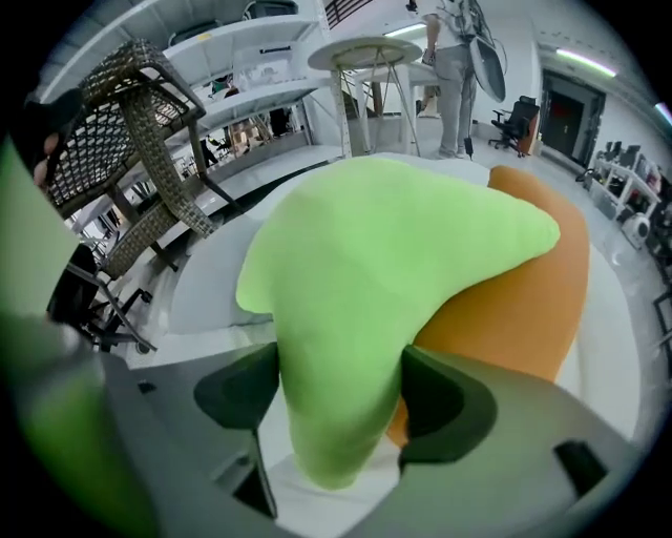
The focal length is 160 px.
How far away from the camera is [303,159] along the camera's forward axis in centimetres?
91.8

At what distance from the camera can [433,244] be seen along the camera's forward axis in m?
0.082

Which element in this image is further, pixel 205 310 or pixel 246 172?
pixel 246 172

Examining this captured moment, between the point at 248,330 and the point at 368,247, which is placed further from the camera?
the point at 248,330

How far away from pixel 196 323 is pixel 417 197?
0.315m

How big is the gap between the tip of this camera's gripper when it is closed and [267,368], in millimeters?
49

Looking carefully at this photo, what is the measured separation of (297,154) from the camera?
103.5cm

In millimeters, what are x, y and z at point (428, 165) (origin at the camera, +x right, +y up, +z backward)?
(228, 264, -333)

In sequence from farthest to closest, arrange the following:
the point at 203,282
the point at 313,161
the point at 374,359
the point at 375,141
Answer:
the point at 375,141 > the point at 313,161 > the point at 203,282 > the point at 374,359

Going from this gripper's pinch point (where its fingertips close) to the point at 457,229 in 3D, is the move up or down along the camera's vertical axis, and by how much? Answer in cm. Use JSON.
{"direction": "up", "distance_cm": 7.6}

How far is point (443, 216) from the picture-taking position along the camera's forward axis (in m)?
0.081

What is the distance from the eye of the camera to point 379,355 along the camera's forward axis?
68 millimetres

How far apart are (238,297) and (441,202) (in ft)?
0.828

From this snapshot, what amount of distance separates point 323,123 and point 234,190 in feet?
2.857

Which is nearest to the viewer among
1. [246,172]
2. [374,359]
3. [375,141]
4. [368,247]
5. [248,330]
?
[374,359]

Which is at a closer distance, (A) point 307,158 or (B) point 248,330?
(B) point 248,330

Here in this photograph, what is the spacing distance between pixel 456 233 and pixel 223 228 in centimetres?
41.1

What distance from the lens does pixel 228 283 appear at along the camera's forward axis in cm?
22.8

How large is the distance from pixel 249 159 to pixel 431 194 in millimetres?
1561

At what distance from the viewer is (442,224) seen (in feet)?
0.264

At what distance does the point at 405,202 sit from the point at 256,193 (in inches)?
49.65

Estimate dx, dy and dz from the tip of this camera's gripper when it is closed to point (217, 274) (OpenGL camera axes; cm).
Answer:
(-20.9, 4.1, -13.2)

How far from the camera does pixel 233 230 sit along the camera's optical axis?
0.305 m

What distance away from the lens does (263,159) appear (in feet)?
3.696

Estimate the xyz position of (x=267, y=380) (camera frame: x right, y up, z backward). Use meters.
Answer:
(-0.037, -0.058, -0.067)

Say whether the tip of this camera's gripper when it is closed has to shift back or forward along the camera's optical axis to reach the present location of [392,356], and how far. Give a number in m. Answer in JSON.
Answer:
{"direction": "back", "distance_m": 0.037}

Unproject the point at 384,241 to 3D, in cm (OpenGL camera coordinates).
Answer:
(2.7, 1.7, -9.4)
